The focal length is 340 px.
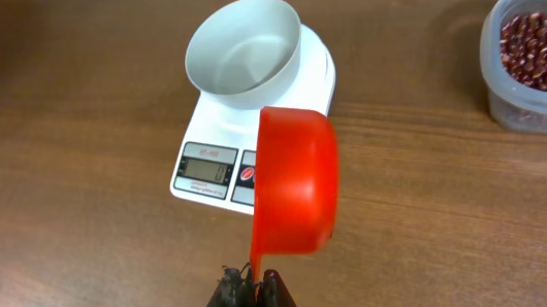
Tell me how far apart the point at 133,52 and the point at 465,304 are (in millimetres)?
521

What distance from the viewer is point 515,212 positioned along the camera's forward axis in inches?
10.96

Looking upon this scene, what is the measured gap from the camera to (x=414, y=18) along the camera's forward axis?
1.268 ft

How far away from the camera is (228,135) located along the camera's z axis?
362 mm

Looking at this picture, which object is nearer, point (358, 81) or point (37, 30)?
point (358, 81)

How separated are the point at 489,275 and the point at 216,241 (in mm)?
241

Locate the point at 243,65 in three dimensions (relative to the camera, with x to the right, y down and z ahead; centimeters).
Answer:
(-3.4, -9.8, 37.3)

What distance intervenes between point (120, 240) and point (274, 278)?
0.349 meters

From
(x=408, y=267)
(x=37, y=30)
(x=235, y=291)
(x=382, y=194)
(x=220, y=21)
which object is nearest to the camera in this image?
(x=235, y=291)

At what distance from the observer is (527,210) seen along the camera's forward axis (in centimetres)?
27.7

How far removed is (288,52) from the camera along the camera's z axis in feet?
1.176

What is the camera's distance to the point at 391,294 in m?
0.279

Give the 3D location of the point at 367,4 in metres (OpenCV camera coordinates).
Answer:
(0.114, -0.180, 0.414)

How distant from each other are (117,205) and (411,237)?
1.076 feet

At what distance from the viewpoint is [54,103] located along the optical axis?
518 mm

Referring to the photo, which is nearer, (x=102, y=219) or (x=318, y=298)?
(x=318, y=298)

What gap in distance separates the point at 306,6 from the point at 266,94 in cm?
19.4

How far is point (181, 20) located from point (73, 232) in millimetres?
338

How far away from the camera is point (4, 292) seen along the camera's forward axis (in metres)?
0.393

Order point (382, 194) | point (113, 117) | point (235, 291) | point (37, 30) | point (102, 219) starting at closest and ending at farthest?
1. point (235, 291)
2. point (382, 194)
3. point (102, 219)
4. point (113, 117)
5. point (37, 30)

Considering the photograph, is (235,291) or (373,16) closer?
(235,291)

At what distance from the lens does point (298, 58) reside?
12.79 inches

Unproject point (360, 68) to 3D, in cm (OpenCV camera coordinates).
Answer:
(9.6, -9.4, 37.9)
